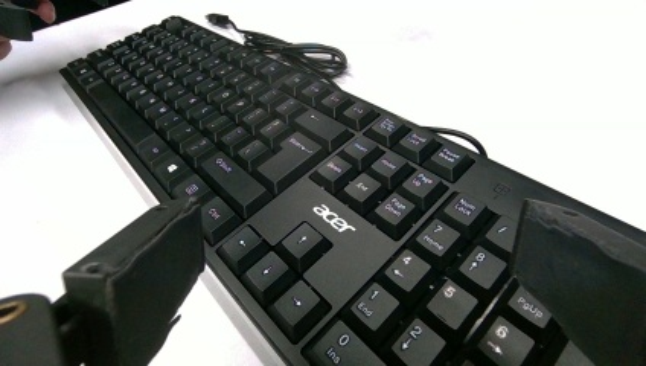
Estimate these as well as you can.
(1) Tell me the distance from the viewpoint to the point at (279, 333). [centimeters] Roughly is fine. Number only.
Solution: 12
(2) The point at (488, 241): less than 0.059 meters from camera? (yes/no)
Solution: No
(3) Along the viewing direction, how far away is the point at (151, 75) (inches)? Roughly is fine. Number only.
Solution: 10
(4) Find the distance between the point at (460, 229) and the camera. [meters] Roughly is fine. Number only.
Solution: 0.14
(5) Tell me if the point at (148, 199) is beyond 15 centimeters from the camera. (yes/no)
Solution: Yes
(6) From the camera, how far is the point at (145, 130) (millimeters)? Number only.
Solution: 216
